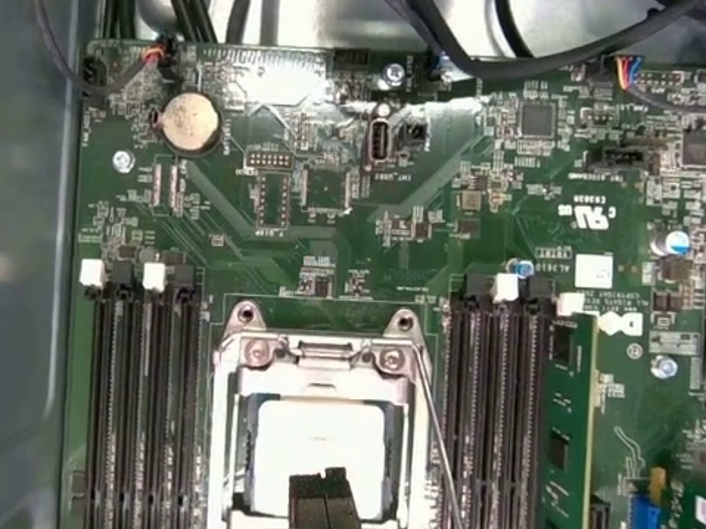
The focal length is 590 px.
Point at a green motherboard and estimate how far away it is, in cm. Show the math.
Location: (528, 235)
Endpoints: (71, 316), (704, 334)
Apparent size = √((704 − 71)² + (334 − 316)²) = 633 px
Real size ≈ 22.4 cm
Distance = focal length × real size ÷ apparent size = 590 × 22.4 ÷ 633 = 20.9 cm
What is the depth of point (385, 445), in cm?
19.9
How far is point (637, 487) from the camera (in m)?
0.205
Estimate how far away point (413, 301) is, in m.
0.206
